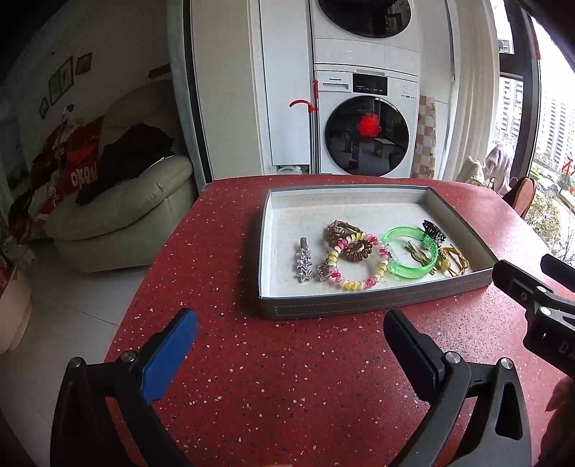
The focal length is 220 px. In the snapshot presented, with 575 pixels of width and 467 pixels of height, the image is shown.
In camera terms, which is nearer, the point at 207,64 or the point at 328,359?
the point at 328,359

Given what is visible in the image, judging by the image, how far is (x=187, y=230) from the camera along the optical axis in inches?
13.25

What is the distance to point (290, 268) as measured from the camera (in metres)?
0.254

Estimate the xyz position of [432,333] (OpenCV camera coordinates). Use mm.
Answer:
(140, 86, 172)

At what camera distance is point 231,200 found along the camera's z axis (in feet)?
1.323

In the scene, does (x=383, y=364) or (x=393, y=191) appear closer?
(x=383, y=364)

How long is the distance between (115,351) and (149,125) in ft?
4.493

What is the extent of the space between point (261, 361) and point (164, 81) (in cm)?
162.6

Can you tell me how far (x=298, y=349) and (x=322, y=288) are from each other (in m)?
0.072

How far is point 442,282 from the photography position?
0.586ft

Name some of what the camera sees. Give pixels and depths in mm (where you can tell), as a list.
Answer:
- brown coil tie (354, 248)
- gold pin (417, 250): 254 mm

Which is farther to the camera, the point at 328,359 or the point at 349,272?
the point at 349,272

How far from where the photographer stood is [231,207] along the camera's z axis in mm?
384

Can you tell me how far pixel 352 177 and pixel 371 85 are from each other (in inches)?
33.82

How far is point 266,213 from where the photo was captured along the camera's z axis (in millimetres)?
299

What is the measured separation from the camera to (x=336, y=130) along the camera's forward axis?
107.3 centimetres

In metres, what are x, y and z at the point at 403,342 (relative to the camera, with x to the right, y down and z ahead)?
(0.051, 0.043, 0.083)

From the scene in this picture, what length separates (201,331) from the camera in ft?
0.646
